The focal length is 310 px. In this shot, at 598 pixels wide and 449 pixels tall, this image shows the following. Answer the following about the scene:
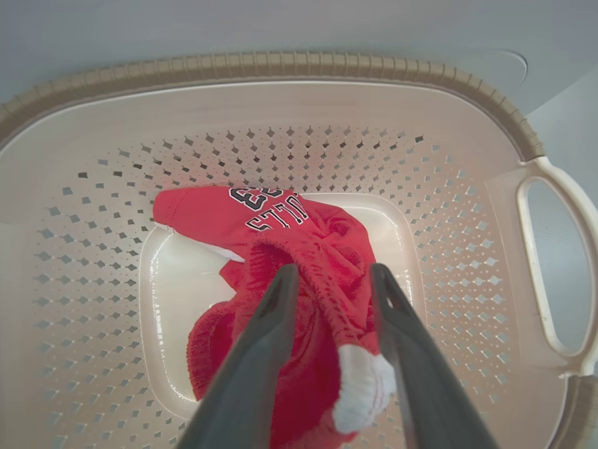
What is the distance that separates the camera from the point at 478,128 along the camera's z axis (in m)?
0.147

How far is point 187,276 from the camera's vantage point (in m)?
0.240

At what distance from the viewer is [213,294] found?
0.241 meters

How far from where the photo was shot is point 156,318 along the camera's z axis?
0.764 ft

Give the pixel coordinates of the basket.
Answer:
[243, 65]

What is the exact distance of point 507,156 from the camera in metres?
0.137

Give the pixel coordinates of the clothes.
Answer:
[205, 214]

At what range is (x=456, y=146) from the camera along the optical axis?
163 mm

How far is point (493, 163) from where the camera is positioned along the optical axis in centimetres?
14.5
